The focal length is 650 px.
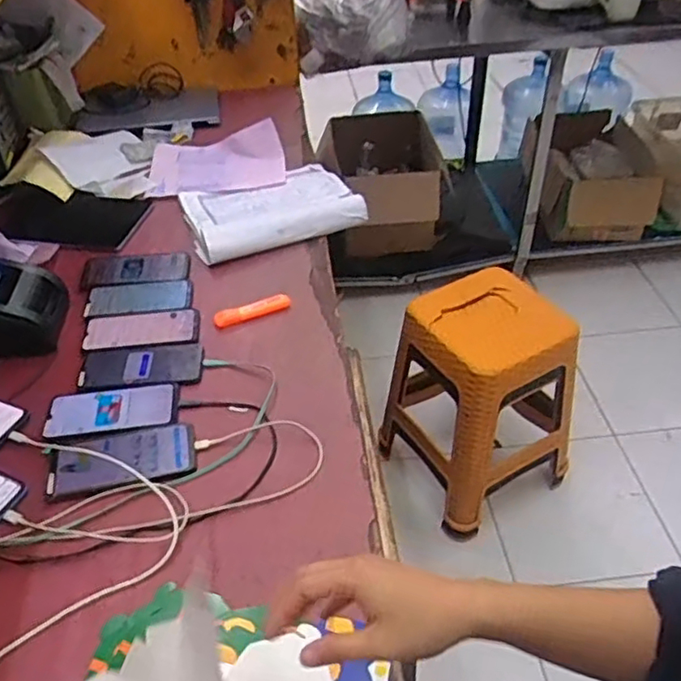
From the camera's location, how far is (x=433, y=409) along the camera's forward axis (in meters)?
2.006

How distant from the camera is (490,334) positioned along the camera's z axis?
1.517m

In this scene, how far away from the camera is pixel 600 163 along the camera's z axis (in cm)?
265.9

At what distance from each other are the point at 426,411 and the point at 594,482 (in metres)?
0.517

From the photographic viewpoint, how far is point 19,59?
55.08 inches

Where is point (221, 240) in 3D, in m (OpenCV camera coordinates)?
(-0.205, -0.173, 1.122)

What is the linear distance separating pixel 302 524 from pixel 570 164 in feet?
7.270

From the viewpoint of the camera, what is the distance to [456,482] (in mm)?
1526

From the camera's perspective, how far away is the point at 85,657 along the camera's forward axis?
2.023 feet

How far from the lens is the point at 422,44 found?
1.807 metres

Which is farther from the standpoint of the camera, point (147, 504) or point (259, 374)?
point (259, 374)

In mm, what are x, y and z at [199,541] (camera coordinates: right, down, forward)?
(-154, 219, 711)

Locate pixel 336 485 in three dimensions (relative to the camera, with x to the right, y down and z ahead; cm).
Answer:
(-0.4, 17.0, 76.4)

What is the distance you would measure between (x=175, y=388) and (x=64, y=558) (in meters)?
0.255

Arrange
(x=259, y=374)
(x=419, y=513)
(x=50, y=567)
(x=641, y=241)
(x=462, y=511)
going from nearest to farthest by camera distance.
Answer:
(x=50, y=567)
(x=259, y=374)
(x=462, y=511)
(x=419, y=513)
(x=641, y=241)

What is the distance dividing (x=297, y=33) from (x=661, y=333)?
5.376 feet

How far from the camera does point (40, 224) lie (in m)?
1.272

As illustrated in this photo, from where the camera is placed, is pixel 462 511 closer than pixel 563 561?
Yes

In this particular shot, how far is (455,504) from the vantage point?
157.0cm

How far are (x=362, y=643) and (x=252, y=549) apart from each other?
1.117 ft

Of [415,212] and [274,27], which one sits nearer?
[274,27]

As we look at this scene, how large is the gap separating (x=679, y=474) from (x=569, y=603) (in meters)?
1.719

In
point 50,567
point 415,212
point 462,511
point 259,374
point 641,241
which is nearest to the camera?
point 50,567
